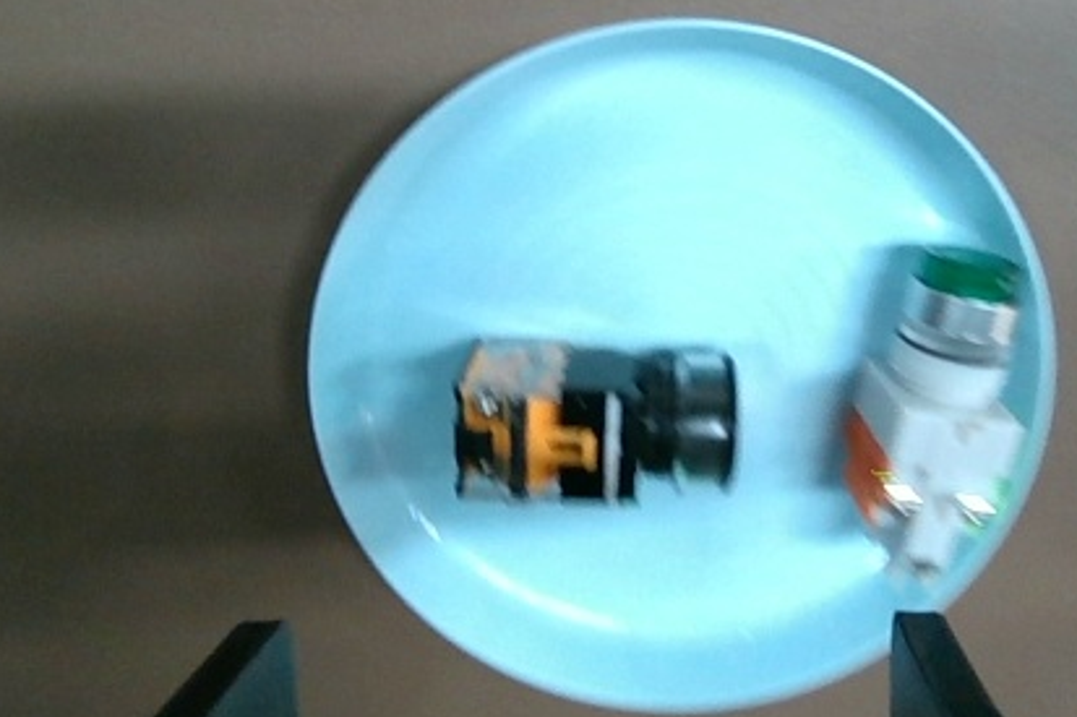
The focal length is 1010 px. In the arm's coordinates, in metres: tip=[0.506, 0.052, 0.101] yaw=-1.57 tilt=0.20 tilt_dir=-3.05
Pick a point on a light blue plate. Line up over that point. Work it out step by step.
Light blue plate: at (663, 181)
Going straight down, the gripper lands at: (612, 434)
Offset right in the picture ≈ 0.013 m
Offset up in the picture ≈ 0.052 m
Picture right, in the arm's axes = (cos(yaw), sin(yaw)) = (cos(-1.57), sin(-1.57)) = (0.001, -1.000)
Picture up, in the arm's axes = (-sin(yaw), cos(yaw)) = (1.000, 0.001)
Move = offset right × picture right + offset up × picture up = 0.013 × (0.001, -1.000) + 0.052 × (1.000, 0.001) = (0.052, -0.013) m
New position = tip + move = (0.506, 0.052) + (0.052, -0.013) = (0.558, 0.039) m
Distance to move = √(0.052² + (-0.013)²) = 0.054 m
Lined up to begin with (within 0.02 m)? 0.054 ≥ 0.02, so no
